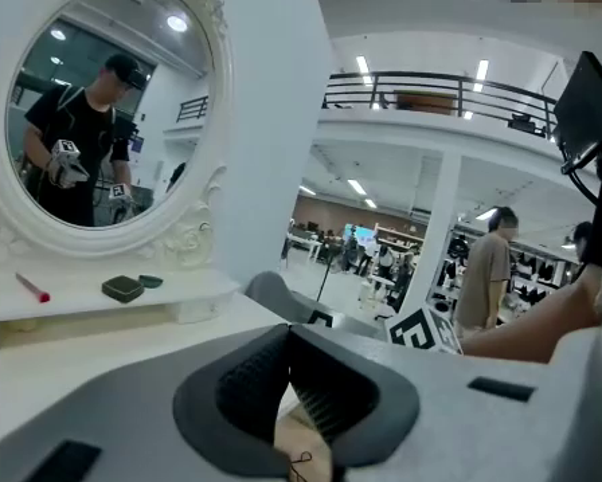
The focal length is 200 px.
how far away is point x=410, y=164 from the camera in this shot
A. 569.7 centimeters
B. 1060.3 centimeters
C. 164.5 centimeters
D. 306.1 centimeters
D
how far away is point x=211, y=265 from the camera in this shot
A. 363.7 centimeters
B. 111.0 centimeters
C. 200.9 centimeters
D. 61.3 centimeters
D
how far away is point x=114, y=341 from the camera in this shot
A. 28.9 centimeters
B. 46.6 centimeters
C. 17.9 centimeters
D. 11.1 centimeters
A
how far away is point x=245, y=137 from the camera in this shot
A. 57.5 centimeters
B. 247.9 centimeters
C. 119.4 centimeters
A
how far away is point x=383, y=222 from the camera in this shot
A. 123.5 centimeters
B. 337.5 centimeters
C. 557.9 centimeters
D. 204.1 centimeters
C
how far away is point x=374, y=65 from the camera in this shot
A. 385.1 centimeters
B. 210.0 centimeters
A
